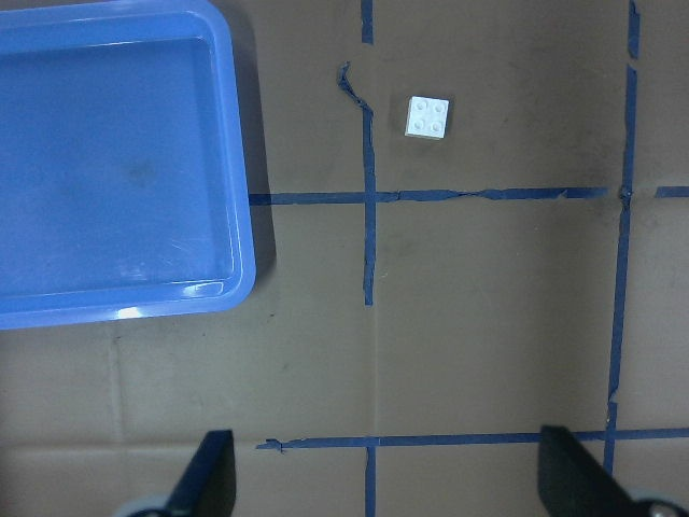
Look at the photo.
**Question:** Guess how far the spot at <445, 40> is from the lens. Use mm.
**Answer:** Maybe 443 mm.

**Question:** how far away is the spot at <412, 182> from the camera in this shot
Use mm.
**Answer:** It's 460 mm away.

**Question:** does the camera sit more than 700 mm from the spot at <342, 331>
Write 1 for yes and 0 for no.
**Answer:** 0

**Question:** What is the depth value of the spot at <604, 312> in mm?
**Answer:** Depth: 480 mm.

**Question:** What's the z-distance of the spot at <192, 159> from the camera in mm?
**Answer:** I'd estimate 454 mm.

